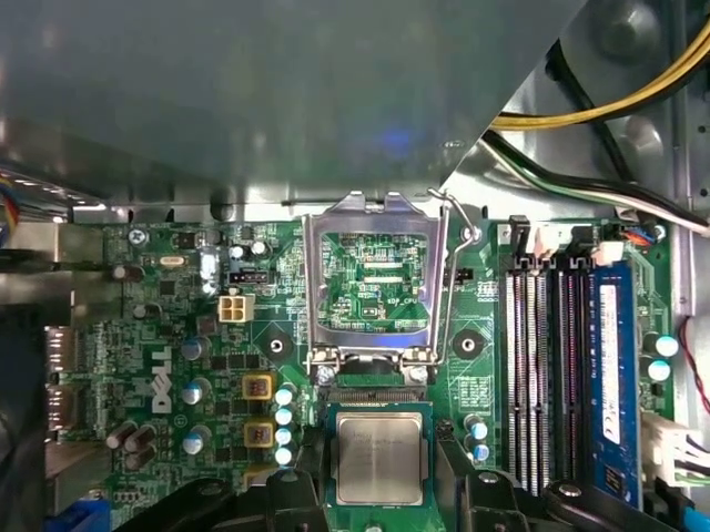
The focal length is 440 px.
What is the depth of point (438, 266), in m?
0.15
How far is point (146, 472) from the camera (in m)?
0.17
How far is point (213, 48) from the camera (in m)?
0.06
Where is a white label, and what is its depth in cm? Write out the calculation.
Pixel: (607, 290)
Endpoints: (607, 285), (612, 440)
Size in pixels = √((612 - 607)² + (440 - 285)²) = 155 px
Physical size ≈ 5.3 cm
Depth = focal length × physical size / size in pixels = 440 × 5.3 / 155 = 15.0 cm
